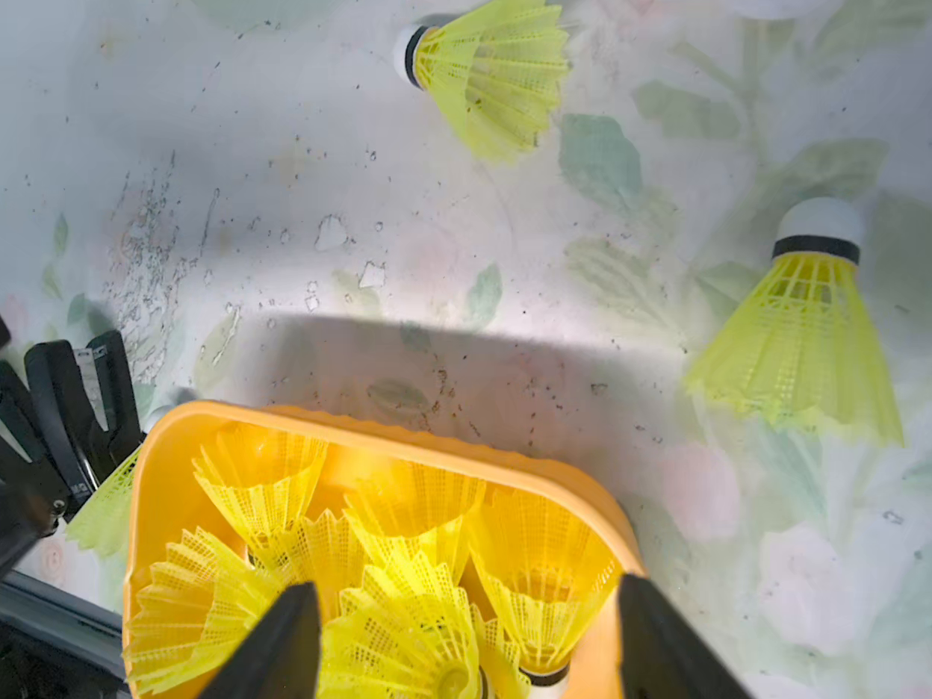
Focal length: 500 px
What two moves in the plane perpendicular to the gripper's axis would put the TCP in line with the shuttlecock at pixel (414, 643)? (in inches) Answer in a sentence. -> It's 0.7 in left and 4.7 in down in the gripper's frame.
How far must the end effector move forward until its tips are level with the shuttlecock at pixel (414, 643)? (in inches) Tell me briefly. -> 2.6 in.
